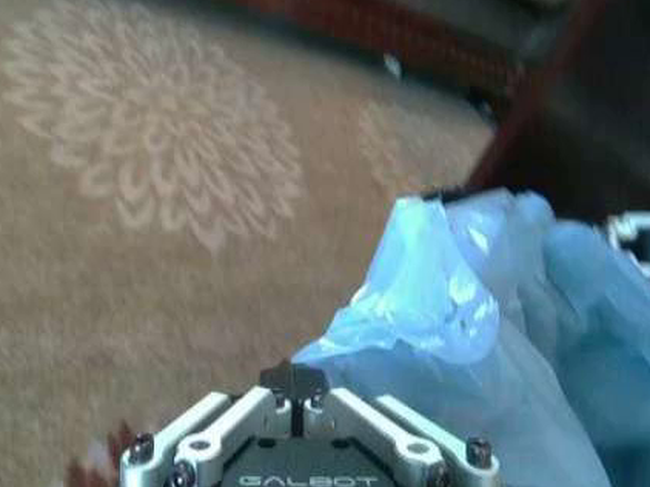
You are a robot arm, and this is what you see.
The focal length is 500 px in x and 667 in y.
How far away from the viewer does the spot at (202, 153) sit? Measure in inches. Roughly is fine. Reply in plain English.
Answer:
The spot at (202, 153) lies at roughly 27 inches from the camera.
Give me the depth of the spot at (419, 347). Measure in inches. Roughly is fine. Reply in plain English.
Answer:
The spot at (419, 347) appears at a camera distance of 8 inches.
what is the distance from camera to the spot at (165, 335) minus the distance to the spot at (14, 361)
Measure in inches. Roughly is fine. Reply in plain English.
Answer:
Compared with the spot at (14, 361), the spot at (165, 335) is farther from the lens by 4 inches.
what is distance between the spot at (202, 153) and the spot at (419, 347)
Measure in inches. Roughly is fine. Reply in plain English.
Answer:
The distance separating the spot at (202, 153) and the spot at (419, 347) is roughly 22 inches.
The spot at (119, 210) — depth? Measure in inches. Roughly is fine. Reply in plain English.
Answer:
The spot at (119, 210) has a depth from the camera of 22 inches.
